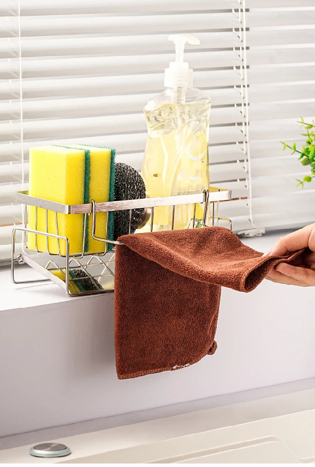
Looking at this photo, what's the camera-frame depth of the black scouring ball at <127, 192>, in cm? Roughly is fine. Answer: 89
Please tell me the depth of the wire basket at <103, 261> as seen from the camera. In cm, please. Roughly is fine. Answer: 96
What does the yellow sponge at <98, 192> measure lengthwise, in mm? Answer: 105
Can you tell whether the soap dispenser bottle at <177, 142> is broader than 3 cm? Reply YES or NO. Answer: YES.
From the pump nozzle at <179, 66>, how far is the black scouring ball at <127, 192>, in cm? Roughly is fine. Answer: 14
